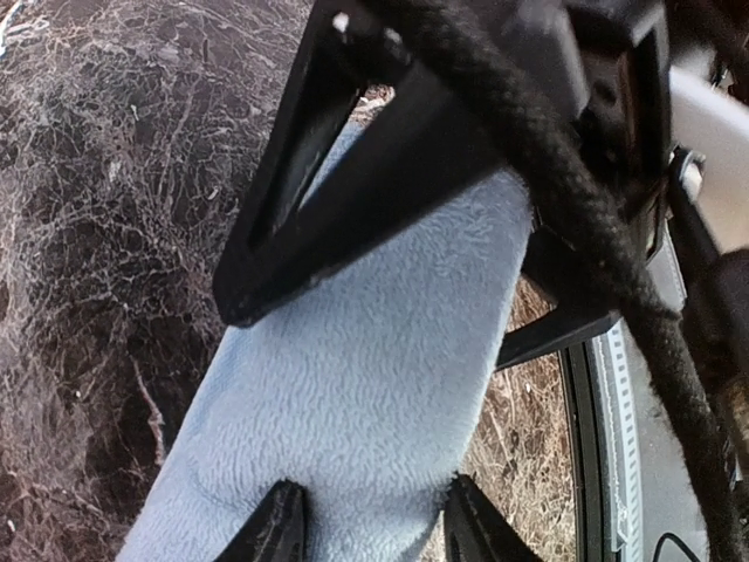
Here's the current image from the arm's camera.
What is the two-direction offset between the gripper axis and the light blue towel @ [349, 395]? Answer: Move the gripper 0.6 centimeters to the left and 2.7 centimeters up.
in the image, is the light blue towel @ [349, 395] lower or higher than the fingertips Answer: The light blue towel @ [349, 395] is higher in the image.
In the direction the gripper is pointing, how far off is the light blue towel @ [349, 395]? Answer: Something like 0.9 centimeters.
